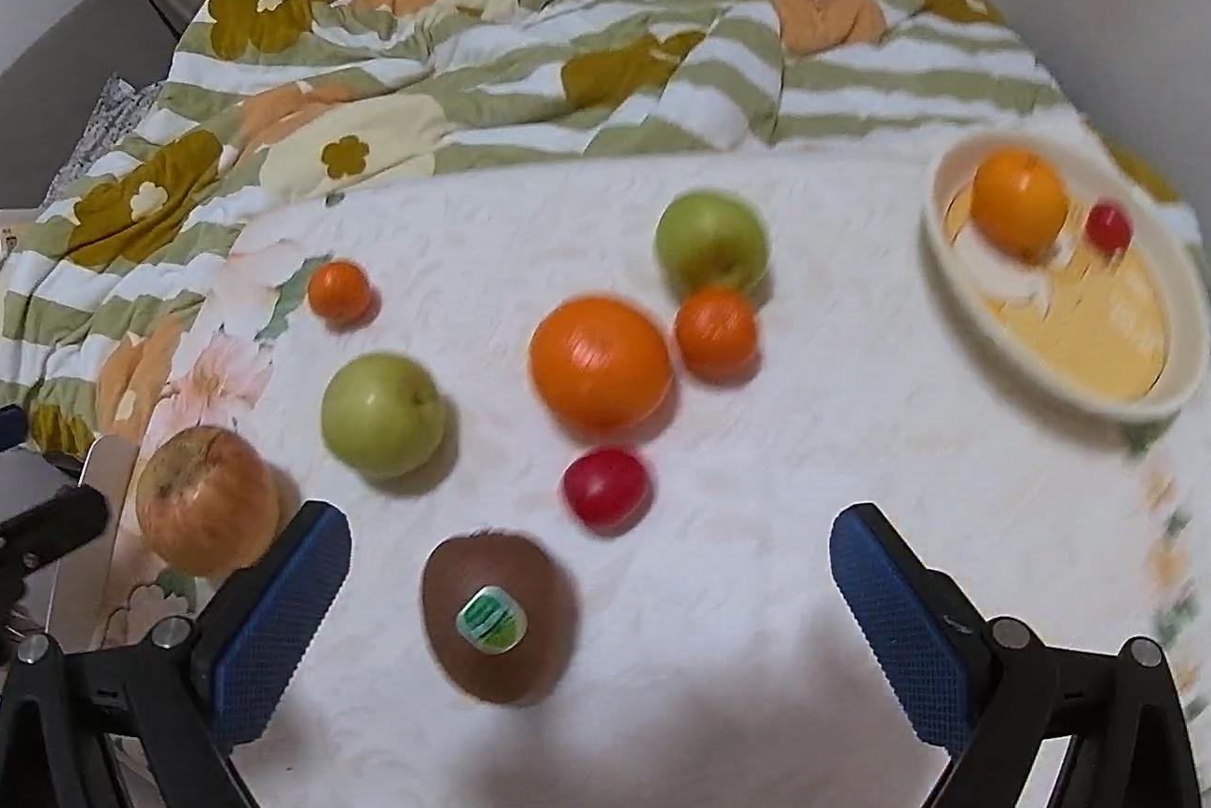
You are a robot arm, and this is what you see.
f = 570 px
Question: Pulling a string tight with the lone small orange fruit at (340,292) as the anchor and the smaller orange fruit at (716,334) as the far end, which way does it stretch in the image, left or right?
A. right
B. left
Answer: A. right

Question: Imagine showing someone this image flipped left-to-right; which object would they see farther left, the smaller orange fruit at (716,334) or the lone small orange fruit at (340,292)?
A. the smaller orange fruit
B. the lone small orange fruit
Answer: A. the smaller orange fruit

